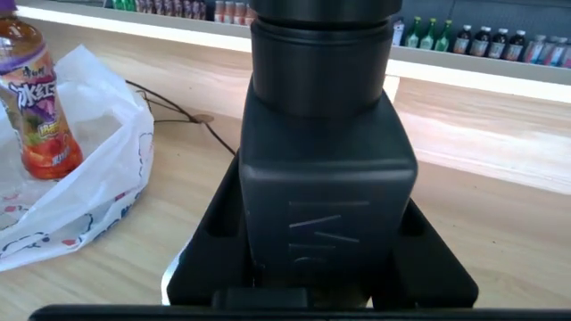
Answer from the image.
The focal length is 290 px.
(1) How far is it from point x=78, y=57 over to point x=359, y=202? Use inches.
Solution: about 18.6 in
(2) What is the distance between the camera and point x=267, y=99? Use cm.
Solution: about 6.8 cm
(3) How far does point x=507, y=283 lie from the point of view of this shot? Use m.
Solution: about 0.297 m
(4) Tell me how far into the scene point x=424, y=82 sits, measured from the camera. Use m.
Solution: about 0.428 m
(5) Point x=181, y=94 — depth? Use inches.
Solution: about 23.8 in
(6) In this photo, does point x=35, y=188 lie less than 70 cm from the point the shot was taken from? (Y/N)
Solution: Y
